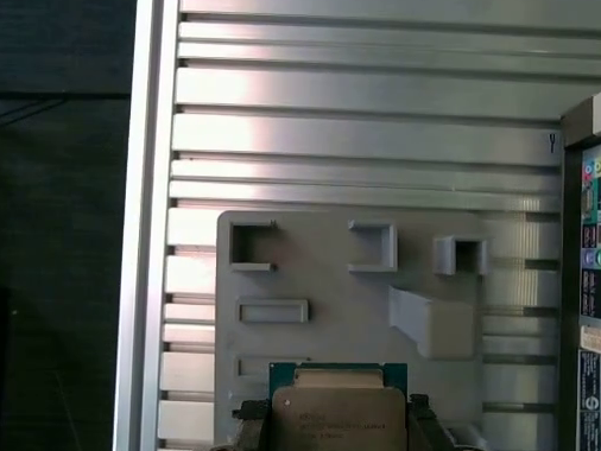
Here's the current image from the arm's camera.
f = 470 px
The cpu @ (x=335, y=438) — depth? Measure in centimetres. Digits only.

14.6

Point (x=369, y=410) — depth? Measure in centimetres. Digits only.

14.7

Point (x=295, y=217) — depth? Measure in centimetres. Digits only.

38.8

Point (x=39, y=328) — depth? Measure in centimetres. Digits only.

123.9

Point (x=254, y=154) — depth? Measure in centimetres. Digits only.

40.0

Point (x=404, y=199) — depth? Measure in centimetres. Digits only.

39.4

